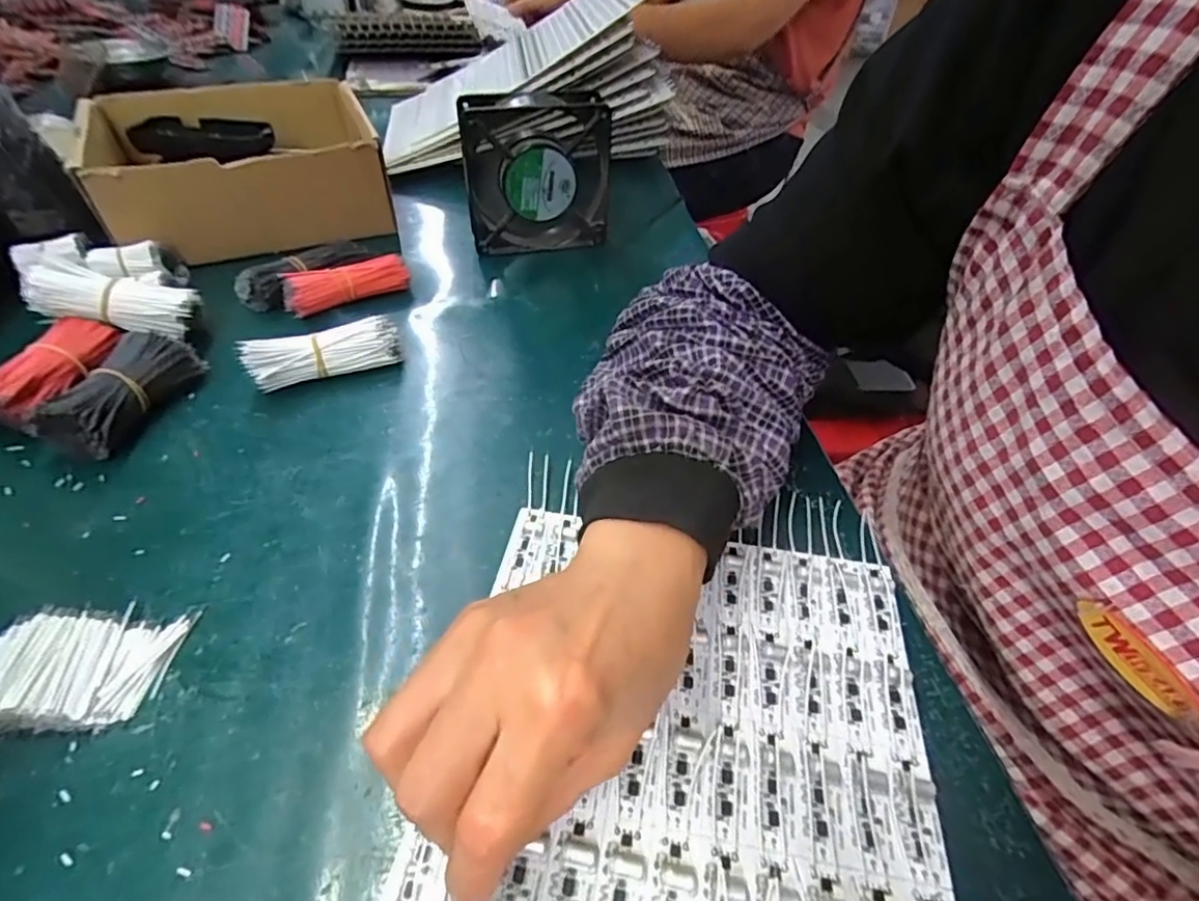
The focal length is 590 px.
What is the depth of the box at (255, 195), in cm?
55.5
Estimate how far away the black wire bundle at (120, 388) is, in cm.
36.9
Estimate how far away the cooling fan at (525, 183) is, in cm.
51.2
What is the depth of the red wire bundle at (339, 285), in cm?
46.8
